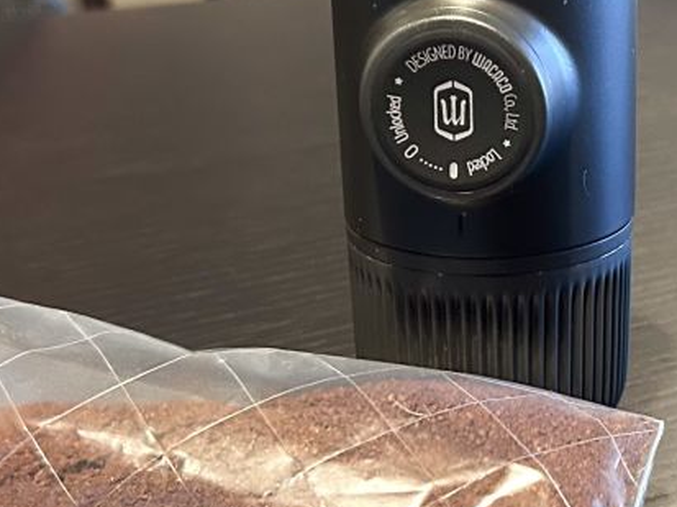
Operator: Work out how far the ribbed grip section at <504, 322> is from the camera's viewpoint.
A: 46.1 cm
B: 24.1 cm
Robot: A: 46.1 cm
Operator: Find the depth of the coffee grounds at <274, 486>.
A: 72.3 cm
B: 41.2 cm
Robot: B: 41.2 cm
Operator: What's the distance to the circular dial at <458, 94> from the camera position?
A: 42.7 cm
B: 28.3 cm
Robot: A: 42.7 cm
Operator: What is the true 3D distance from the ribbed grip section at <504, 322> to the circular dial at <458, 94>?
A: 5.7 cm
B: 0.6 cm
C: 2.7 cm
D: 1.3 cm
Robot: A: 5.7 cm
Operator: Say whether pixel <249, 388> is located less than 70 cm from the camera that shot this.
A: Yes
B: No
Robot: A: Yes
